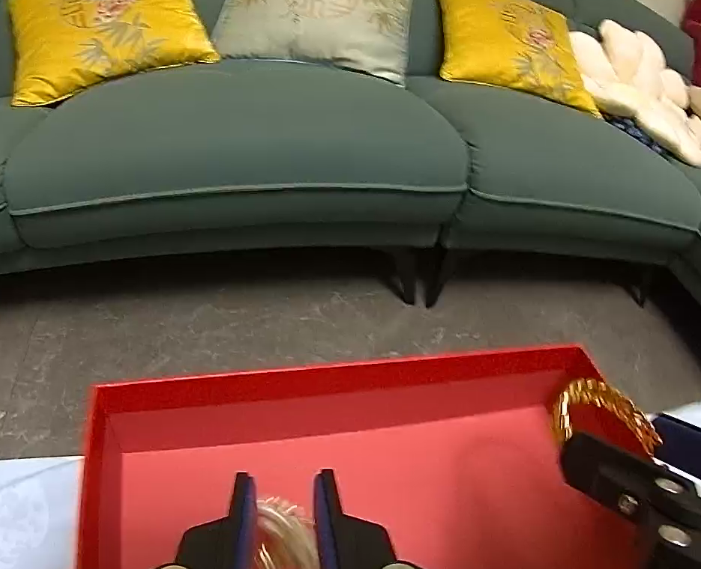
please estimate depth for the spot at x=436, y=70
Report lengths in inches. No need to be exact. Somewhere near 41in.
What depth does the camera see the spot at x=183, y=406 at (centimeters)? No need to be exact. Around 18cm.
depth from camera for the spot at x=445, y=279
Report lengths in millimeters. 919mm.
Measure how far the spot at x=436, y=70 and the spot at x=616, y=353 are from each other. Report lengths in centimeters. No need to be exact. Close to 77cm.
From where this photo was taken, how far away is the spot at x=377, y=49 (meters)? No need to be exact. The spot at x=377, y=49 sits about 0.91m away.
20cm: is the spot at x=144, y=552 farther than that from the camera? no
